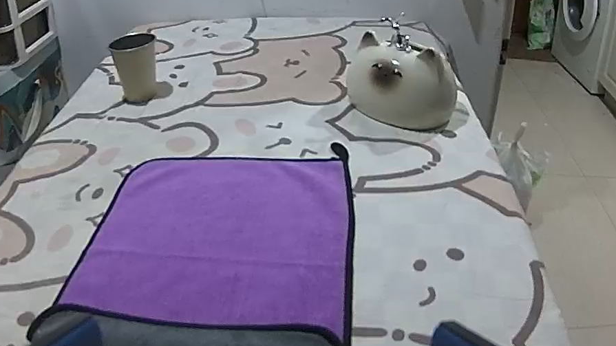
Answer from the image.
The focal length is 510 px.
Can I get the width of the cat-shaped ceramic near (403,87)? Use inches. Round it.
5
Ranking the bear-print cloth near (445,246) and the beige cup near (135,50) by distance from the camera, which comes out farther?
beige cup
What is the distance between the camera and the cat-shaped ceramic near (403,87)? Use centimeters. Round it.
71
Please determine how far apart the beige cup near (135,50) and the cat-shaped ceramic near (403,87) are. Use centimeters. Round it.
43
